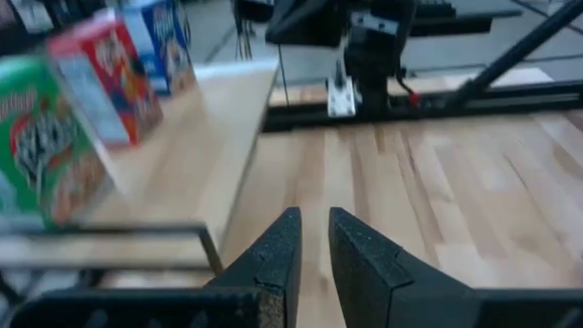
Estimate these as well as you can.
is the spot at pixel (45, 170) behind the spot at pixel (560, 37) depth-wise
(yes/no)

No.

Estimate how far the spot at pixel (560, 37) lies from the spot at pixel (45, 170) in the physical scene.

386.5cm.

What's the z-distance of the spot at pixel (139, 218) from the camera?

26.5cm.

